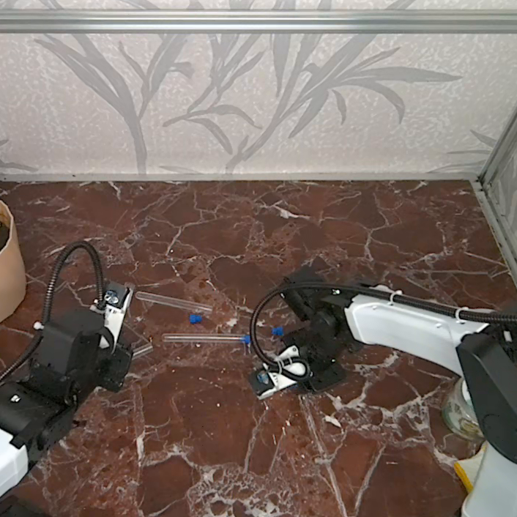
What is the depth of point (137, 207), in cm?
118.7
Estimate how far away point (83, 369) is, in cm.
62.8
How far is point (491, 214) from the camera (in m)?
1.197
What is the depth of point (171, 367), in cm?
94.3
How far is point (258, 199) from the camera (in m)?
1.196
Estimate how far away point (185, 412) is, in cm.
89.3
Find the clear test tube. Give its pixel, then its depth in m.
(181, 338), 0.972 m
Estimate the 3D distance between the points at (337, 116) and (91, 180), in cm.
56.5
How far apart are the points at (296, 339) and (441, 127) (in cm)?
62.6
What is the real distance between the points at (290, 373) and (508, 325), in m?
0.336
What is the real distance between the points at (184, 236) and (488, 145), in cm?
70.8
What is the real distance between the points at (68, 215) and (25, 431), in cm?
67.6
